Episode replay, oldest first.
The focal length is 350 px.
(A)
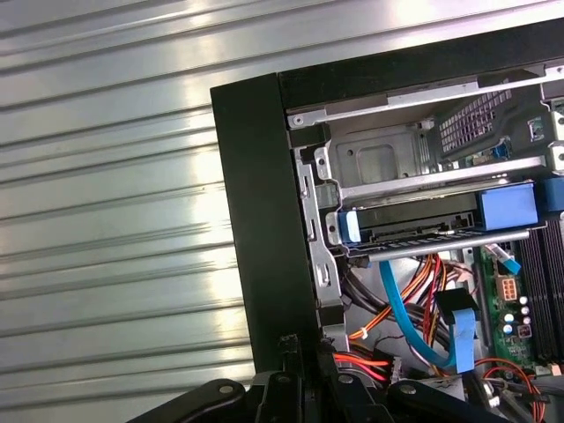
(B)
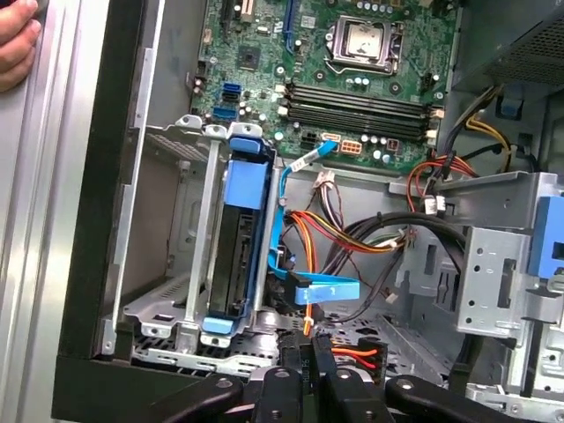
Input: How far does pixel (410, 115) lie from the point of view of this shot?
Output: approximately 34.2 centimeters
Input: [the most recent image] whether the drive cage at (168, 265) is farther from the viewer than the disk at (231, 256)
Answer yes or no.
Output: yes
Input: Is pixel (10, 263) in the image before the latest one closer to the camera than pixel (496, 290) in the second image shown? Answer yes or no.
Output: no
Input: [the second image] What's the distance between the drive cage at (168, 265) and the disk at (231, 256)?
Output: approximately 17.1 centimeters
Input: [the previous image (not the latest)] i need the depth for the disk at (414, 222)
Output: approximately 19.0 centimeters
